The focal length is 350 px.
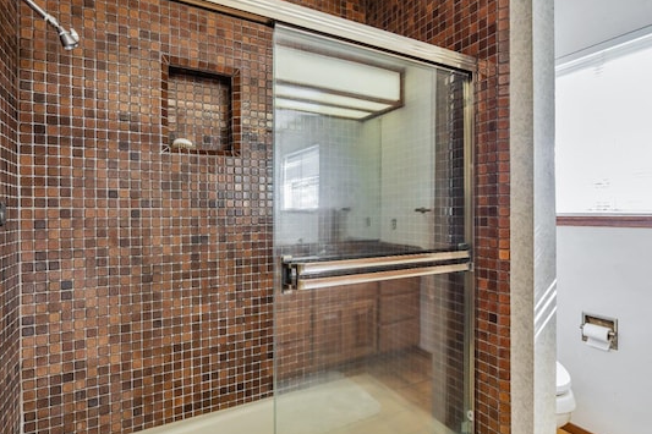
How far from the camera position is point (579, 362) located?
206 centimetres

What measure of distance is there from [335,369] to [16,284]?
46.5 inches

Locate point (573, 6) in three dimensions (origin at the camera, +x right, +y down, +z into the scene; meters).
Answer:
(1.45, -1.24, 2.10)

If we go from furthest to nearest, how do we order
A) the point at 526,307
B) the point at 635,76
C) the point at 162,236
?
the point at 635,76, the point at 162,236, the point at 526,307

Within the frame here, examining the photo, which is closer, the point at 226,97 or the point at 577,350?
the point at 226,97

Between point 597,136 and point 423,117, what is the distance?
1393 mm

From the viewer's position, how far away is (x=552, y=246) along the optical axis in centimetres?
125

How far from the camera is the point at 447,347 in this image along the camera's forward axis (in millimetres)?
1350

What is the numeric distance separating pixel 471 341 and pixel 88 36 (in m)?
1.90

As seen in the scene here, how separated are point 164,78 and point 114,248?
0.75 metres

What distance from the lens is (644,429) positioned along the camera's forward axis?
5.82 ft

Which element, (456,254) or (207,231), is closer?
(456,254)

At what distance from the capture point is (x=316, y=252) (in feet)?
3.53

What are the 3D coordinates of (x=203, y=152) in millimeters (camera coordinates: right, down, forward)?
(-553, -291, 1562)

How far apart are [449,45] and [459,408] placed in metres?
1.47

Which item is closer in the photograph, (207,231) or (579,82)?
(207,231)

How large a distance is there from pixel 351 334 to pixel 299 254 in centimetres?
35

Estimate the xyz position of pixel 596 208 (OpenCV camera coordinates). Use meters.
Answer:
(1.54, -0.05, 2.02)

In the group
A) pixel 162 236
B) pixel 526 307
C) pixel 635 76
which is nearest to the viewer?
pixel 526 307

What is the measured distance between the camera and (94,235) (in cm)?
136

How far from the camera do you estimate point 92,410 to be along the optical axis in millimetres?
1355

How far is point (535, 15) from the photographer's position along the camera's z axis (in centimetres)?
122

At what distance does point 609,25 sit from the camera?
192 cm
